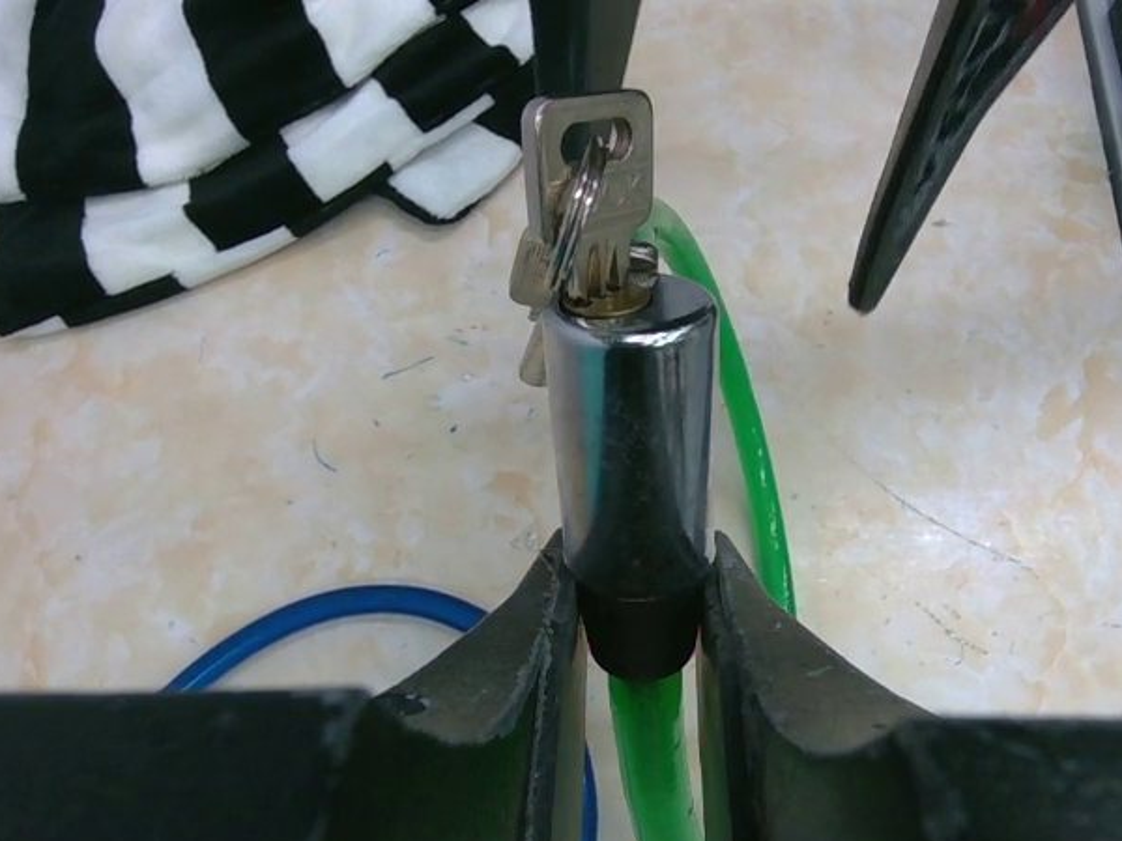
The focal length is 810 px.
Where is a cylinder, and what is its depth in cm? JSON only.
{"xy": [629, 365], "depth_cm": 9.0}
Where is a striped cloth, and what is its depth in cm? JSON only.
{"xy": [161, 131], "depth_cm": 39.8}
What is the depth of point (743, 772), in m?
0.08
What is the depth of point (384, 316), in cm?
37.9
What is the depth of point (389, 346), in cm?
37.3
